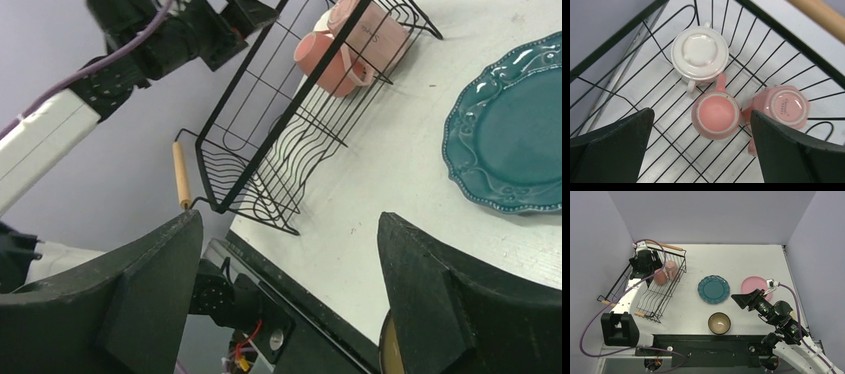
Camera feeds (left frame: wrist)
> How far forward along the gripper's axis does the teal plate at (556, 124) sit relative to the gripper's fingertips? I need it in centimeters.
19.2
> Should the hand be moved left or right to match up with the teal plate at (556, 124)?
right
